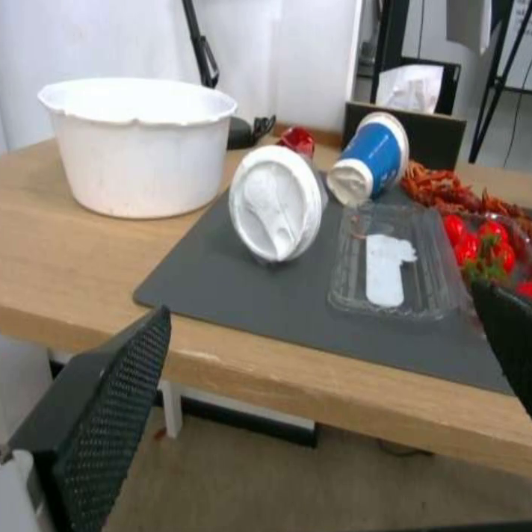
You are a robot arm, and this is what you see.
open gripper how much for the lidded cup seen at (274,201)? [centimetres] 9.1
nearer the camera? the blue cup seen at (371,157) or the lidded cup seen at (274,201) lidded cup
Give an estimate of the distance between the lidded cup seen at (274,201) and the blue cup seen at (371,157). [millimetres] 212
